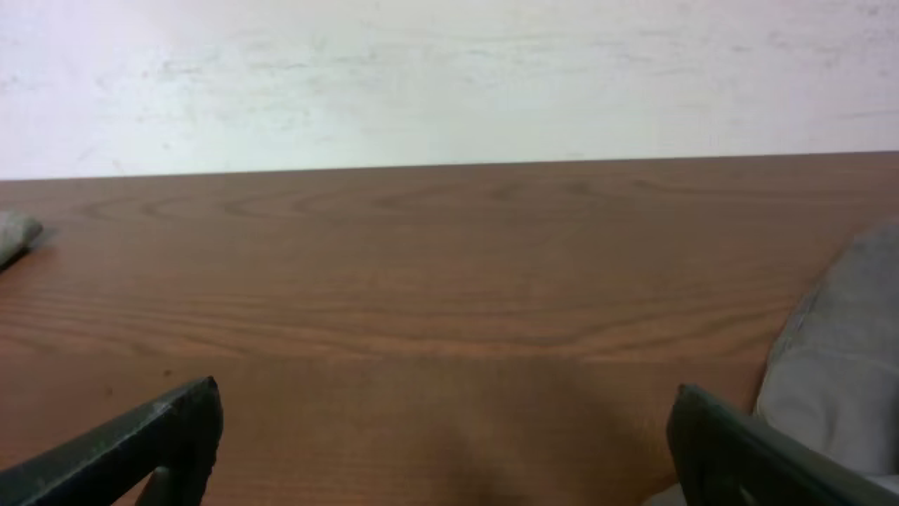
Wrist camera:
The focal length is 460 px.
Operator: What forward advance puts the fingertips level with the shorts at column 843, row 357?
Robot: Around 169 mm
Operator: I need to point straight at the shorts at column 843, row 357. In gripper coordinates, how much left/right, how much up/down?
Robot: Right: 259 mm, down: 114 mm
